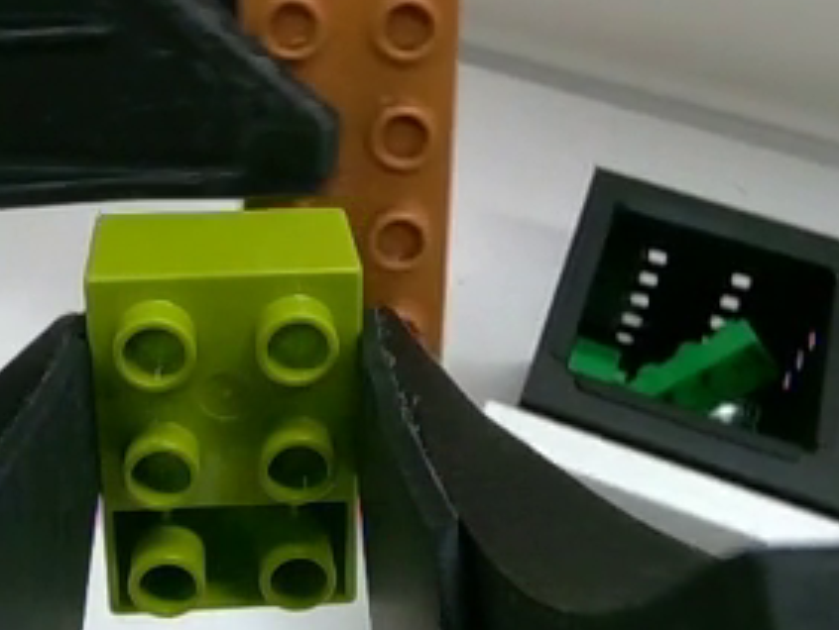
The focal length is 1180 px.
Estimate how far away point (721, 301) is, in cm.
41.9
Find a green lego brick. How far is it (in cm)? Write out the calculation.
Location: (224, 313)
Edges: (221, 211), (235, 603)
Span in the image = √((235 - 221)² + (603 - 211)²) = 392 px
Real span ≈ 4.8 cm
Depth = focal length × real span / span in the image = 1180 × 4.8 / 392 = 14.4 cm
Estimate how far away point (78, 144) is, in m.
0.168
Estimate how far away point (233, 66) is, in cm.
16.1
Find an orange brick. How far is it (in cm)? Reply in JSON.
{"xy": [370, 31], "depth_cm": 16.7}
